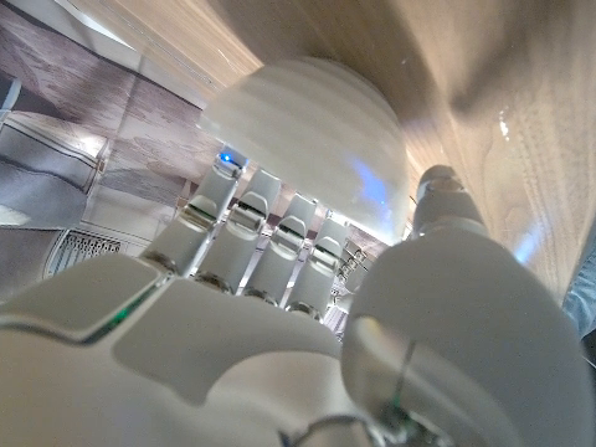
(1) How far back from the lens is the point at (109, 94)? Round it.
Solution: 58 cm
(2) So which is further, the point at (113, 189) or the point at (581, 54)?
Solution: the point at (113, 189)
(3) Could you work out the distance between the point at (199, 26) and the point at (109, 94)? Round it.
Solution: 49 cm
